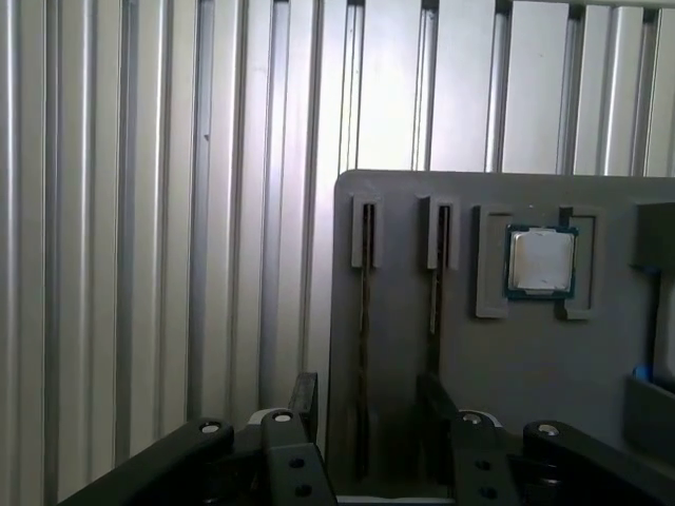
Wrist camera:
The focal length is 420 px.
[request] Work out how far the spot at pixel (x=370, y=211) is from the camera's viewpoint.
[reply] Around 20.0 cm.
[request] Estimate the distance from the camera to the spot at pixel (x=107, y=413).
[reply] Around 22.7 cm.
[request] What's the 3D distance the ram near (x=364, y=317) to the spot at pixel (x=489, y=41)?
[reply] Around 15.9 cm.
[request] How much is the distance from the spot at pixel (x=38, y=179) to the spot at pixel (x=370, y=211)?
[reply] Around 17.7 cm.
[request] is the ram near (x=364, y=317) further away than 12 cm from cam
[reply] Yes.
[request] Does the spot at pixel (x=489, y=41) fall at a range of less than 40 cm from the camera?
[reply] Yes.
